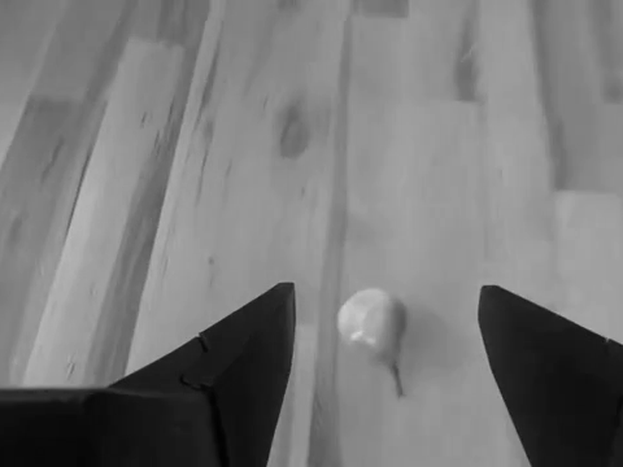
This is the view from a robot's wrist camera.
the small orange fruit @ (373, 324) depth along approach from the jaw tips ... 6.6 cm
